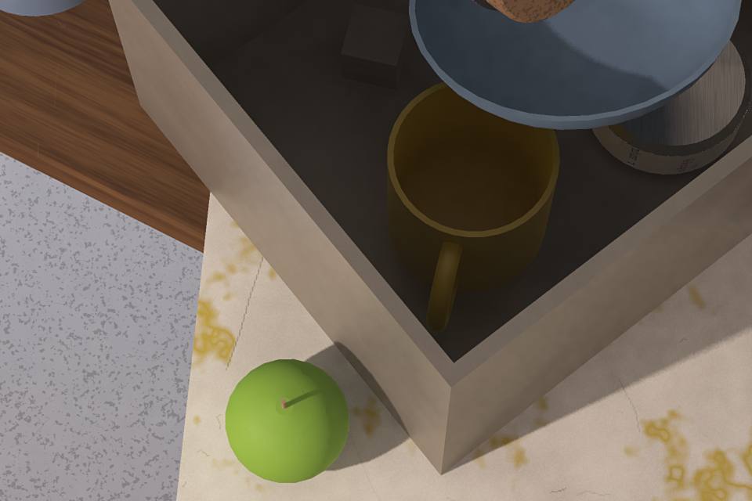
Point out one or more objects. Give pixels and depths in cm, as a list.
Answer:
- mug (466, 192): 102.1 cm

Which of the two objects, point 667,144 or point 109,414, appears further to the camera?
point 109,414

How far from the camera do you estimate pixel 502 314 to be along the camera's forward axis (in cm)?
100.3

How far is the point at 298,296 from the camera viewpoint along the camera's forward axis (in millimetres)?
1001

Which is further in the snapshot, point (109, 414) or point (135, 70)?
point (109, 414)

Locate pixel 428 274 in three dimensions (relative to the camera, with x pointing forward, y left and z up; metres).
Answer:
(0.997, -0.027, -0.012)

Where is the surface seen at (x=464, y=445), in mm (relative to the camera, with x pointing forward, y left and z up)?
(954, -44, -97)

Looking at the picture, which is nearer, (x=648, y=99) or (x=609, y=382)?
(x=648, y=99)

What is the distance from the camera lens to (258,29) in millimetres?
1051

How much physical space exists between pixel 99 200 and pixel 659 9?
32.0cm

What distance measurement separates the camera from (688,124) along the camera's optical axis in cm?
100.0

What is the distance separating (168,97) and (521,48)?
0.582ft

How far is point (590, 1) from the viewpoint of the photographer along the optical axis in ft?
3.203

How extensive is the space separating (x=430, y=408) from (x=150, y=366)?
1.083 meters

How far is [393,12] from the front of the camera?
1.027 meters

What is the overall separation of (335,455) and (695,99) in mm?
264

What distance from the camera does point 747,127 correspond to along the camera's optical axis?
3.402ft

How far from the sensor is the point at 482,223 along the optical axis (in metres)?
1.015
